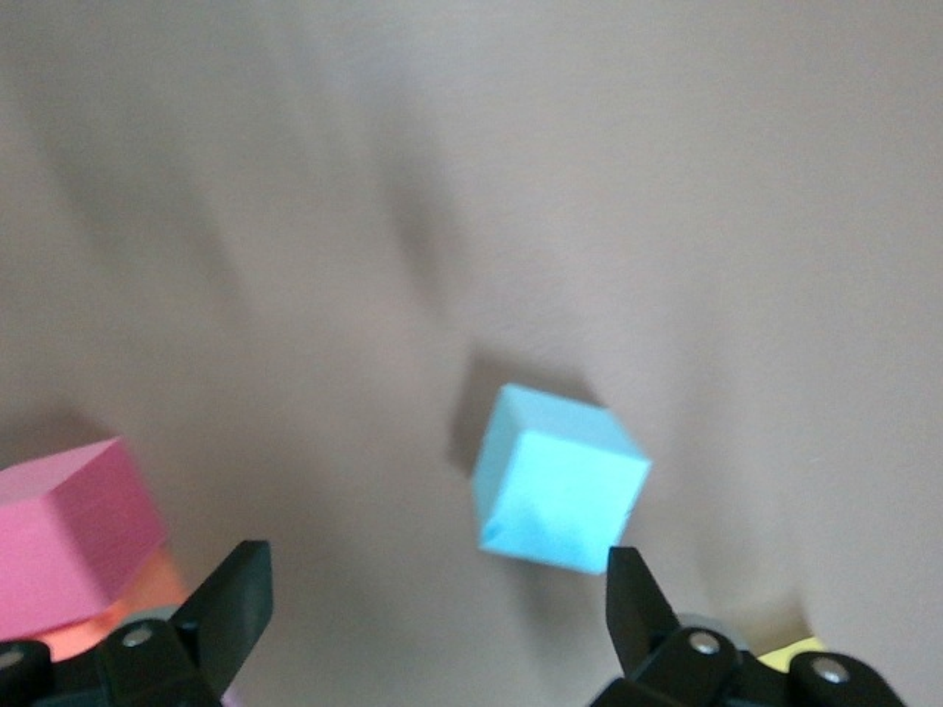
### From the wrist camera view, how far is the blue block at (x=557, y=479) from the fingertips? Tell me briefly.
Distance from the claw tips to the blue block at (x=557, y=479) is estimated at 3.3 inches.

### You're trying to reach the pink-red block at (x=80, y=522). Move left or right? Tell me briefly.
In this image, the pink-red block at (x=80, y=522) sits on the gripper's left.

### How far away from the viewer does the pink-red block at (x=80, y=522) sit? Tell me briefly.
Relative to the camera, the pink-red block at (x=80, y=522) sits at a depth of 9.8 inches.

